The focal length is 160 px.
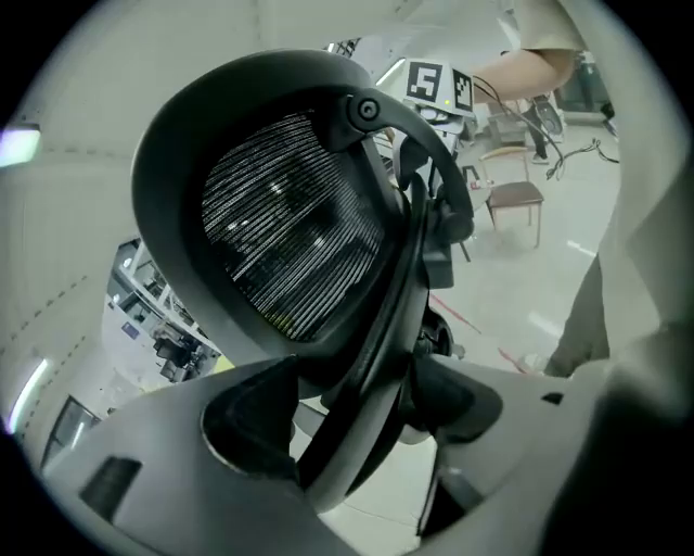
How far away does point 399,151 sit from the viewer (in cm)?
23.1

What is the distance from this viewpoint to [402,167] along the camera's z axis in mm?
253

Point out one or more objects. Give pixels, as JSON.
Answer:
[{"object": "mesh", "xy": [287, 223]}]
